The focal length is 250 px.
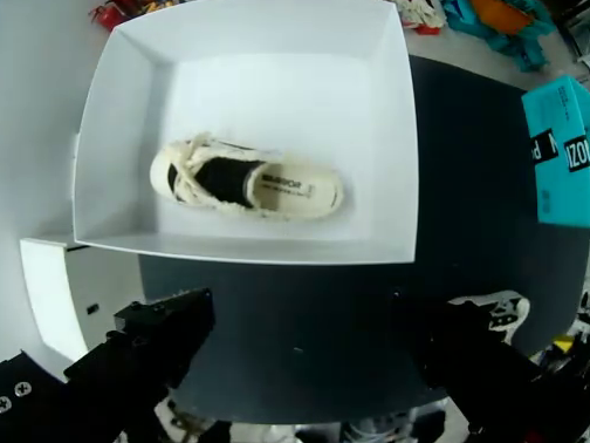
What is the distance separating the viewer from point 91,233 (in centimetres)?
24.1

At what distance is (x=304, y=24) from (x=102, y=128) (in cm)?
30.6

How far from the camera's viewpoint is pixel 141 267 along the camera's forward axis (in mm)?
352

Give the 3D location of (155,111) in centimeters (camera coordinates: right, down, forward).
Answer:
(-23.5, -17.8, 33.5)

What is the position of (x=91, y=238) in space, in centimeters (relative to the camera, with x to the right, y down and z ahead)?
(-26.4, 2.7, 24.1)

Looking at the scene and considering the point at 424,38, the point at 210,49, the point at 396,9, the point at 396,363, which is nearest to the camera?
the point at 396,9

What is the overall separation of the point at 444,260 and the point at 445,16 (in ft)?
5.263

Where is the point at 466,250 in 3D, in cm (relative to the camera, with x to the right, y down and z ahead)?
(28.9, 5.3, 34.5)

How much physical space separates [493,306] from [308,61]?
515 millimetres

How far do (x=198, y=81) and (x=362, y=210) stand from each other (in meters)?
0.328

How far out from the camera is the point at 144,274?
1.158 feet

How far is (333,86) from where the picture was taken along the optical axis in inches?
12.96

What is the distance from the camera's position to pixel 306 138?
0.336 m

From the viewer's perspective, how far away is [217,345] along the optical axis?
0.360 m

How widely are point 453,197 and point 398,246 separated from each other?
0.193m

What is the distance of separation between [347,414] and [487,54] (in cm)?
207.4

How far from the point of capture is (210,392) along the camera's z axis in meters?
0.369

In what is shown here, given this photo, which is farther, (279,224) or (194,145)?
(279,224)

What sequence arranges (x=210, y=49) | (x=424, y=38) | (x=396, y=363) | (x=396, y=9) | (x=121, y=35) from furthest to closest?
1. (x=424, y=38)
2. (x=396, y=363)
3. (x=210, y=49)
4. (x=121, y=35)
5. (x=396, y=9)

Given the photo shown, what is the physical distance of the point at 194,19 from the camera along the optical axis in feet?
0.737

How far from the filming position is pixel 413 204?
0.203 meters
